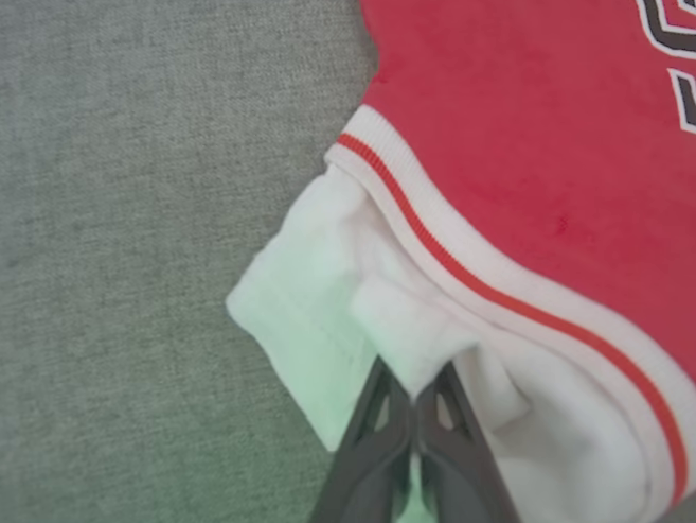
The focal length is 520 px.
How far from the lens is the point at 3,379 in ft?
0.44

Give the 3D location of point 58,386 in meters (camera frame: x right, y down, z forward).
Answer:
(-0.069, 0.030, 0.133)

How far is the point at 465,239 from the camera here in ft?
0.43

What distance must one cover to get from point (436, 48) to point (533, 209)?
0.05m

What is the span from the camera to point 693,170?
136 millimetres

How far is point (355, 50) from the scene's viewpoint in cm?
14.8

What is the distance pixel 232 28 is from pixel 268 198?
0.05 meters

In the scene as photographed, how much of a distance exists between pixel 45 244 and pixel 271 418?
70 millimetres

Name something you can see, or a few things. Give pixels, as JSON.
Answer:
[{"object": "bunched white sleeve", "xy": [339, 310]}]

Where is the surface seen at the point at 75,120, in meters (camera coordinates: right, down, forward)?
(-0.069, -0.036, 0.144)

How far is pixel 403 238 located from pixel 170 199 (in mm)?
60

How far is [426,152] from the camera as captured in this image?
5.38 inches

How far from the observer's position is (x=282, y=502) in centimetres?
13.0

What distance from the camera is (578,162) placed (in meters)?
0.14

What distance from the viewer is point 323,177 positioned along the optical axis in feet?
0.43
